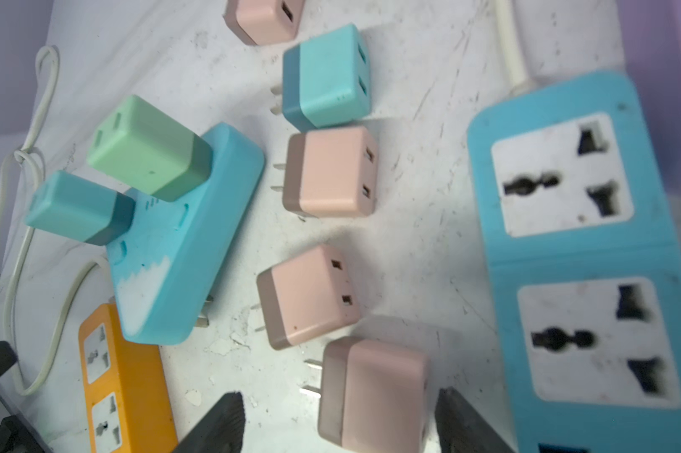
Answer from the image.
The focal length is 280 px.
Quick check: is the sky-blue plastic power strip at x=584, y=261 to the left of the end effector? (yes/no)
No.
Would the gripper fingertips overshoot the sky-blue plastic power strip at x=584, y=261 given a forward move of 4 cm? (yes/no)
Yes.
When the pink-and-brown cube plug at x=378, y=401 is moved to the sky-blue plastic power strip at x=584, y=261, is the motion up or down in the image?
Up.
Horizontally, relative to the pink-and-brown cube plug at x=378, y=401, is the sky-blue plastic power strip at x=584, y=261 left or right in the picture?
Right.
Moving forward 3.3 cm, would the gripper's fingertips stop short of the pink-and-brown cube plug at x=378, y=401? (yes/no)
No.
